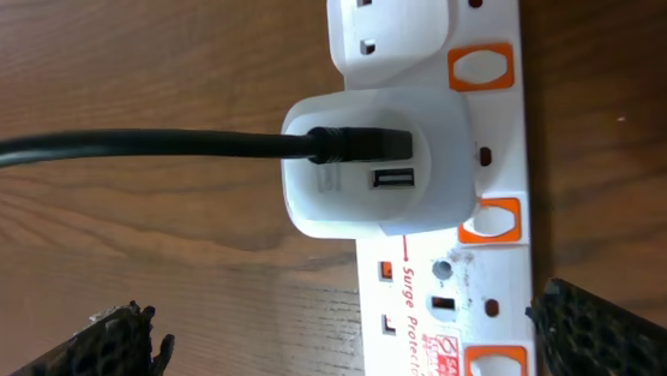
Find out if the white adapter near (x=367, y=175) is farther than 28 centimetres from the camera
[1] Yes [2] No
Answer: 2
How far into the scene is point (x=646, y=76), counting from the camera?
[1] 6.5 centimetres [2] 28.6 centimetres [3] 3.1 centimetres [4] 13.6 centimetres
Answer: 4
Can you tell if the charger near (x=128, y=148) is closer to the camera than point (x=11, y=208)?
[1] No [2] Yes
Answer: 2
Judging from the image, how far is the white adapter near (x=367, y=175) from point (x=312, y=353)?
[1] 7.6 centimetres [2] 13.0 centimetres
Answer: 2
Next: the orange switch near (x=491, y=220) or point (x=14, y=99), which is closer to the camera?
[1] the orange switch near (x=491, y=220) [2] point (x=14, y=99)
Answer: 1
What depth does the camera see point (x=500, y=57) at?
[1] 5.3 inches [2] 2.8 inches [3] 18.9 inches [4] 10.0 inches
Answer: 1
